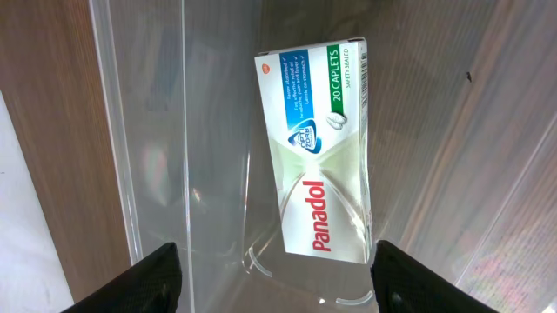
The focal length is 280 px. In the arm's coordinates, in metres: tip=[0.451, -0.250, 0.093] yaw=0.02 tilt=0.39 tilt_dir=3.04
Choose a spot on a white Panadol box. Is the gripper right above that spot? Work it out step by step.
White Panadol box: pixel (312, 76)
Where the gripper would land: (322, 178)
Gap right in the image ≈ -0.008 m
Gap up in the image ≈ 0.051 m
Image right, in the arm's axes = (cos(yaw), sin(yaw)) = (cos(0.02), sin(0.02)) = (1.000, 0.020)
Image up, in the arm's axes = (-sin(yaw), cos(yaw)) = (-0.020, 1.000)
Move = gap right × image right + gap up × image up = -0.008 × (1.000, 0.020) + 0.051 × (-0.020, 1.000) = (-0.009, 0.051) m
Goal = tip + move = (0.451, -0.250) + (-0.009, 0.051) = (0.442, -0.199) m
Length of the move = √((-0.009)² + 0.051²) = 0.052 m
Lined up (within 0.02 m)? 0.052 ≥ 0.02, so no
